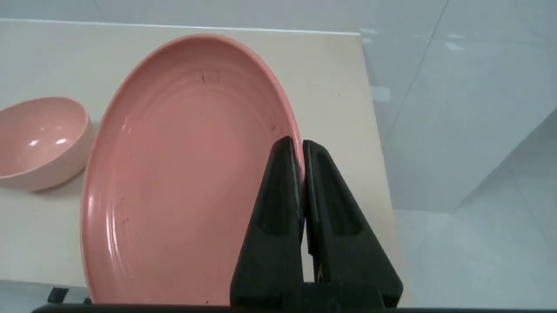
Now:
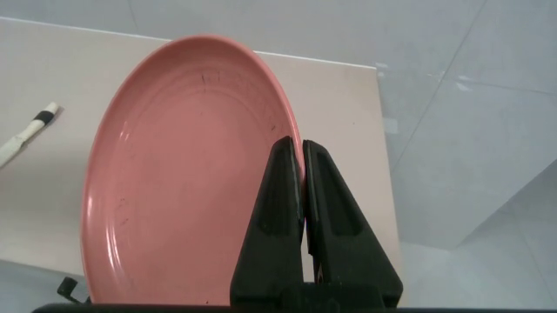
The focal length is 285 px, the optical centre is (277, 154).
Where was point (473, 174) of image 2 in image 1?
[467, 135]
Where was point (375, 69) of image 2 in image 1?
[359, 35]
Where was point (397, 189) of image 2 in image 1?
[392, 157]
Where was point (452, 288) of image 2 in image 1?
[453, 249]
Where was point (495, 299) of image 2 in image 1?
[495, 256]
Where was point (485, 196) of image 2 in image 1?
[481, 157]
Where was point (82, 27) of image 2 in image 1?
[45, 18]
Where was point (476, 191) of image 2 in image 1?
[472, 153]
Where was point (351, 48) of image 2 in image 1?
[332, 14]
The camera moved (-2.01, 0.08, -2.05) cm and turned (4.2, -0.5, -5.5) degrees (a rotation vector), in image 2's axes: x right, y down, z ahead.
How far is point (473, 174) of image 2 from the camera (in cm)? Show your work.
In image 1: (467, 135)
Lens distortion: small
With the camera's turn undone = (467, 135) rotated by (-4.2, 0.5, 5.5) degrees = (471, 174)
Shift in x = 471 - 473 = -2 px, too small to triangulate
Depth ~ 90.7 cm
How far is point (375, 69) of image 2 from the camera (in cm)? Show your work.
In image 1: (359, 35)
Lens distortion: small
With the camera's turn undone = (359, 35) rotated by (-4.2, 0.5, 5.5) degrees = (369, 67)
Shift in x = 369 - 375 = -6 px, too small to triangulate
Depth ~ 71.9 cm
